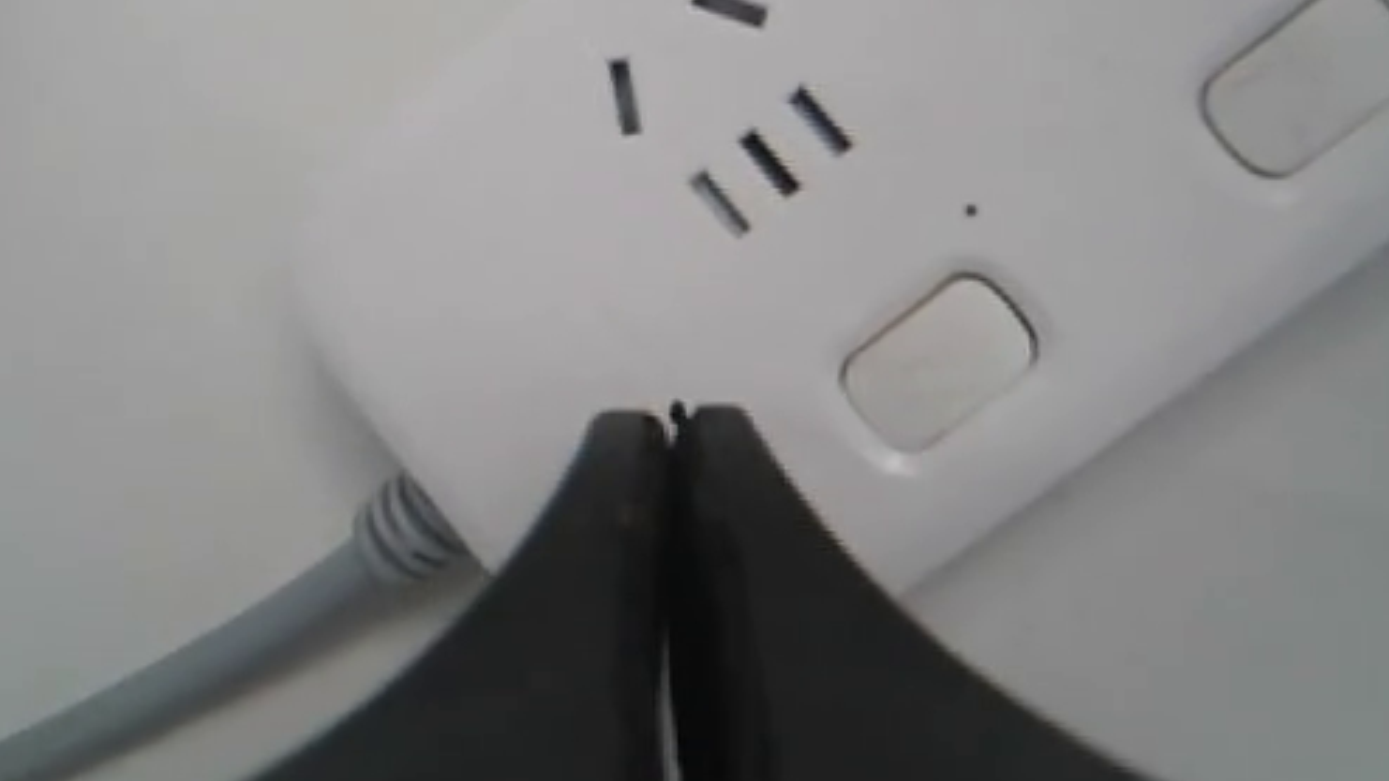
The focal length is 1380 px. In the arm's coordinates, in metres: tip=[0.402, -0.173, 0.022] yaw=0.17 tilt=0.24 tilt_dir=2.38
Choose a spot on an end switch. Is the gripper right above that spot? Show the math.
End switch: pixel (940, 363)
Spot straight below the gripper: (722, 419)
Offset right in the picture ≈ 0.023 m
Offset up in the picture ≈ 0.015 m
Picture right, in the arm's axes = (cos(yaw), sin(yaw)) = (cos(0.17), sin(0.17)) = (0.986, 0.169)
Picture up, in the arm's axes = (-sin(yaw), cos(yaw)) = (-0.169, 0.986)
Move = offset right × picture right + offset up × picture up = 0.023 × (0.986, 0.169) + 0.015 × (-0.169, 0.986) = (0.020, 0.019) m
Goal = tip + move = (0.402, -0.173) + (0.020, 0.019) = (0.422, -0.154) m
Distance to move = √(0.020² + 0.019²) = 0.028 m
Lined up (within 0.02 m)? 0.028 ≥ 0.02, so no
